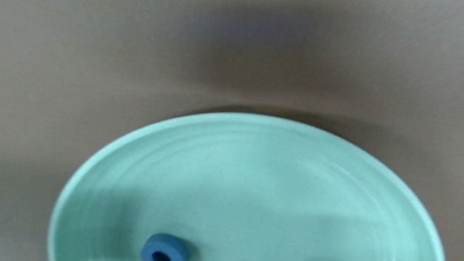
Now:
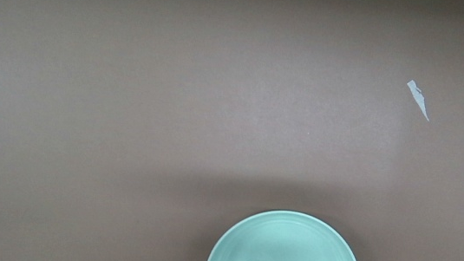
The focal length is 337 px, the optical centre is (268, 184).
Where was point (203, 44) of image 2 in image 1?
out of view
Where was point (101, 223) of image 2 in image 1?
out of view
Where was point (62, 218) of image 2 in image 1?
out of view
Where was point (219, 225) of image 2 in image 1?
[81, 143]
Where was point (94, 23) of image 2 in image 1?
out of view
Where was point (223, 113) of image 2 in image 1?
out of view
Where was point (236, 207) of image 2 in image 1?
[114, 94]
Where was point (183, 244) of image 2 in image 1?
[6, 186]
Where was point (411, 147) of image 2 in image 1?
out of view
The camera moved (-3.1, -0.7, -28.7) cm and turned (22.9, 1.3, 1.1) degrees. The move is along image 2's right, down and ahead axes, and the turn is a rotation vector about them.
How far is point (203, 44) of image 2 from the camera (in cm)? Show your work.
Match in image 1: out of view, so can't triangulate
Depth ≈ 41.8 cm
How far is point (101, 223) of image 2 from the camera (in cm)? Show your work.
Match in image 1: out of view, so can't triangulate
Depth ≈ 45.0 cm
